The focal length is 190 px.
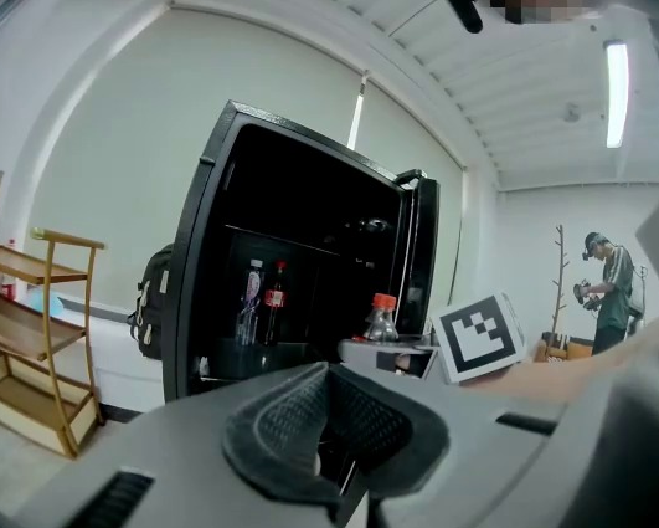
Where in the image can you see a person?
(612, 287)

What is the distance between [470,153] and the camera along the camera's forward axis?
191.5cm

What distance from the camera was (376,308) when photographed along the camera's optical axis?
23.7 centimetres

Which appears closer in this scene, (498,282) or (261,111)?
(261,111)

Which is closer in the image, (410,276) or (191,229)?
(191,229)

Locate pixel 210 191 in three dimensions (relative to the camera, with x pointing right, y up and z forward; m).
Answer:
(-0.153, 0.094, 0.211)

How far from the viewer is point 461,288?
6.402 ft

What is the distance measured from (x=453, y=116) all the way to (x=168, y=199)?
2.662m

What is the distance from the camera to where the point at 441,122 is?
160.0 centimetres

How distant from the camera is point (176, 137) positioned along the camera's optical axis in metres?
0.681

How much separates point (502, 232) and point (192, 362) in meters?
3.687

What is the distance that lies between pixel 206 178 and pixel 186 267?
11.7 cm

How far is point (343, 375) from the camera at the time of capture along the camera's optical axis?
90 millimetres

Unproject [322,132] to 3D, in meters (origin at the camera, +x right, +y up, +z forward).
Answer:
(-0.048, 0.858, 1.085)

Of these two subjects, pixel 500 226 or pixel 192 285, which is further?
pixel 500 226

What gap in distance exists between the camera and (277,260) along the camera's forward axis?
558mm

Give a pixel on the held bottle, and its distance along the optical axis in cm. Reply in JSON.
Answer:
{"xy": [384, 318], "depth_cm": 23.0}

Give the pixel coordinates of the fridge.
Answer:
(307,208)

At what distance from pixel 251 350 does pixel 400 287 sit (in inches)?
16.07

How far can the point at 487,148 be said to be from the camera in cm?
197.0
